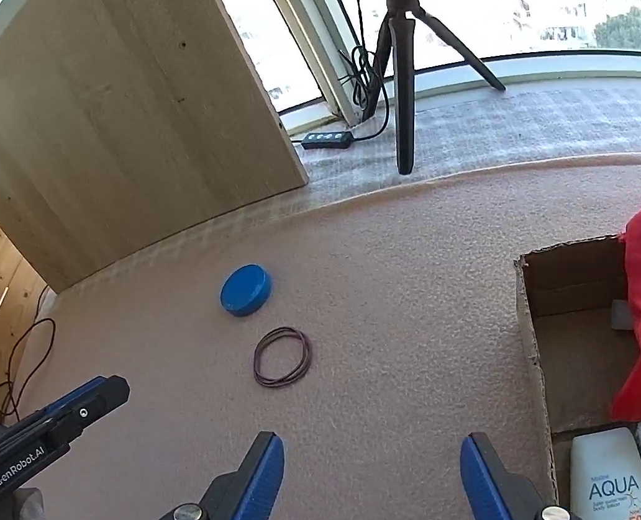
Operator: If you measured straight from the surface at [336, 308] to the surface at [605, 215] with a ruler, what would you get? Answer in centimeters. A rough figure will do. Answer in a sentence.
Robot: The surface at [336, 308] and the surface at [605, 215] are 23 centimeters apart.
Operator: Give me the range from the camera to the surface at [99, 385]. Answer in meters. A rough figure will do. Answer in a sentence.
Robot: The surface at [99, 385] lies at roughly 0.20 meters from the camera.
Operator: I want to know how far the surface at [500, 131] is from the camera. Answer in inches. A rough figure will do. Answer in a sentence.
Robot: The distance from the camera to the surface at [500, 131] is 14 inches.
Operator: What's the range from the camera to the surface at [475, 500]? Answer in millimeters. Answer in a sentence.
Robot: From the viewpoint of this photo, the surface at [475, 500] is 80 millimeters away.
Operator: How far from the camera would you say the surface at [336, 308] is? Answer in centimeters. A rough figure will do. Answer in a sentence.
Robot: The range from the camera to the surface at [336, 308] is 30 centimeters.
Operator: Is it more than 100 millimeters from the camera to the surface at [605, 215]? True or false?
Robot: true
